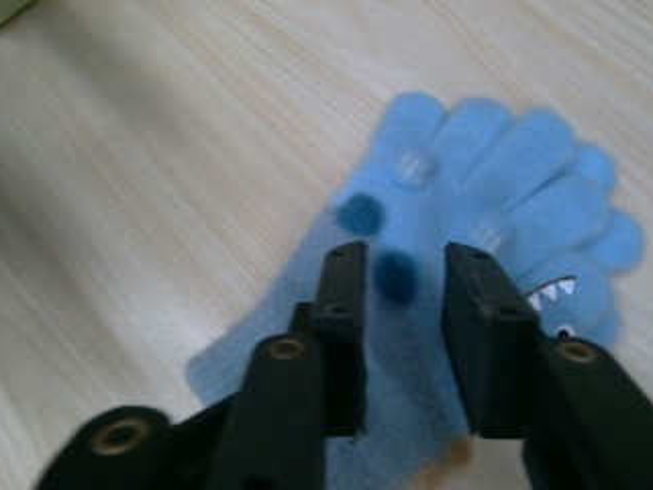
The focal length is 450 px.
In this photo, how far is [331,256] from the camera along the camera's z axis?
93 millimetres

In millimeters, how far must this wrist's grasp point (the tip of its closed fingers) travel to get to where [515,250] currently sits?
42

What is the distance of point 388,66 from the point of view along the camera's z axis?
163mm

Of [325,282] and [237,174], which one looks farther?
[237,174]

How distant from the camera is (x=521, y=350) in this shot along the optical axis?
0.224 ft

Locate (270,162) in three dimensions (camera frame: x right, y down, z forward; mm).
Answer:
(-20, -30, 162)

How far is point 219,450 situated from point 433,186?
0.100 metres

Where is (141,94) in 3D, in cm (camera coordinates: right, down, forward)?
(-7.2, -5.9, 17.8)

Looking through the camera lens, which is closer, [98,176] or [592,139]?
[592,139]

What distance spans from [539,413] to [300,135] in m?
0.124

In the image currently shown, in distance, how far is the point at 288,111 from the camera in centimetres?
16.6

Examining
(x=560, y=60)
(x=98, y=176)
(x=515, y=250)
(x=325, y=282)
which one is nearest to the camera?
(x=325, y=282)

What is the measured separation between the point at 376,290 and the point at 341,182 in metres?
0.065

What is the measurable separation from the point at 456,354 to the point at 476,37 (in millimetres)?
127

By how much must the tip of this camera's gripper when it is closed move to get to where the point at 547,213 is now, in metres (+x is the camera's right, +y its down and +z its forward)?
(0.051, -0.016, 0.020)

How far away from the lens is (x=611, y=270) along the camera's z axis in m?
0.128

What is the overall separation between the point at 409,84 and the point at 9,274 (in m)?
0.160

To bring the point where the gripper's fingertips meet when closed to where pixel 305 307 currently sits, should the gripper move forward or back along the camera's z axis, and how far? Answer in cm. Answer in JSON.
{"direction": "back", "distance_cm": 2.5}

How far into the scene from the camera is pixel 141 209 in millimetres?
166

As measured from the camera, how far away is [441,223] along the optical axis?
0.414 feet

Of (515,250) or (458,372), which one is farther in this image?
(515,250)

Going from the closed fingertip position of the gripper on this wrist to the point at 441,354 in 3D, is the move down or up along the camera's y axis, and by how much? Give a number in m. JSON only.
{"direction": "down", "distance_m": 0.018}

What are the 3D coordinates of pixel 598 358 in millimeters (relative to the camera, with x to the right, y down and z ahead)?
(40, 17, 62)

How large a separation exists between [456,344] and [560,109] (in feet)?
0.351

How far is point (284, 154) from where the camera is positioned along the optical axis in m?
0.162

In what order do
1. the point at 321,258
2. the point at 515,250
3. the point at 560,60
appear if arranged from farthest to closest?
the point at 560,60 > the point at 515,250 > the point at 321,258

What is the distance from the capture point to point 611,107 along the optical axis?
145 mm
